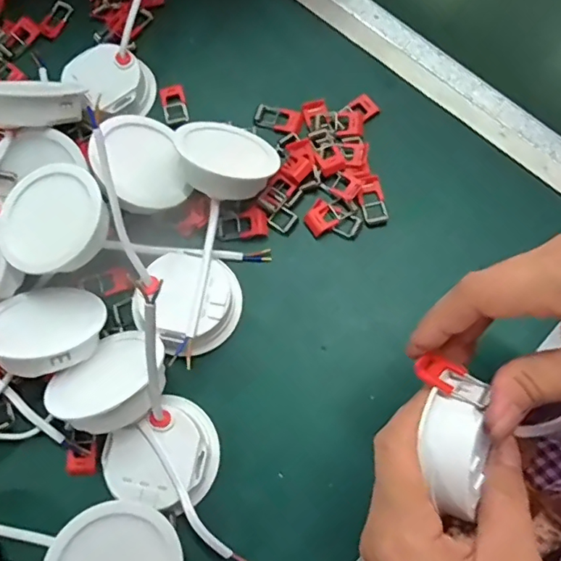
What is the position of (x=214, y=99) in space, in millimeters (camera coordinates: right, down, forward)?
(-53, -143, 408)

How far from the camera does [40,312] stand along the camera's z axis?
0.324m

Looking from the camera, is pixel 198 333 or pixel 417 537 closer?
pixel 417 537

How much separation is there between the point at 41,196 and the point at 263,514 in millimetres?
242

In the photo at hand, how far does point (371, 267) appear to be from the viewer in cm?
35.7

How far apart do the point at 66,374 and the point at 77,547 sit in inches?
3.78

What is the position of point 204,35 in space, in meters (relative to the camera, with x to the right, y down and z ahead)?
(-0.062, -0.202, 0.424)

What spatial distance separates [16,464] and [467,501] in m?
0.271

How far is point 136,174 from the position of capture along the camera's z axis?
351mm

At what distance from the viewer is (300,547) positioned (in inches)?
12.04

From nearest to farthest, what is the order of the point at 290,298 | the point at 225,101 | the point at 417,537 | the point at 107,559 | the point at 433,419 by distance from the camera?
the point at 417,537
the point at 433,419
the point at 107,559
the point at 290,298
the point at 225,101

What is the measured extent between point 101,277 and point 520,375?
271 mm

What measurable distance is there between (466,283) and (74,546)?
248mm

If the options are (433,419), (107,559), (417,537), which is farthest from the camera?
(107,559)

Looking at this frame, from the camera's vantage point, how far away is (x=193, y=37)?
0.423m

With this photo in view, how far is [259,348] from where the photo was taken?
34.8 centimetres

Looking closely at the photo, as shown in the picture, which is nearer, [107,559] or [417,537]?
[417,537]

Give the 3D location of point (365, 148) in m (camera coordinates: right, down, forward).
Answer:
(0.063, -0.097, 0.378)

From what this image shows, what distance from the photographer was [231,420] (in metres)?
0.334

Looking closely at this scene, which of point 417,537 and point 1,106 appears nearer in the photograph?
point 417,537

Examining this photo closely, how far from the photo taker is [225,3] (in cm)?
43.1

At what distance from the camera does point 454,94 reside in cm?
40.2

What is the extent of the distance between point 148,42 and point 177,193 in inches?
6.14
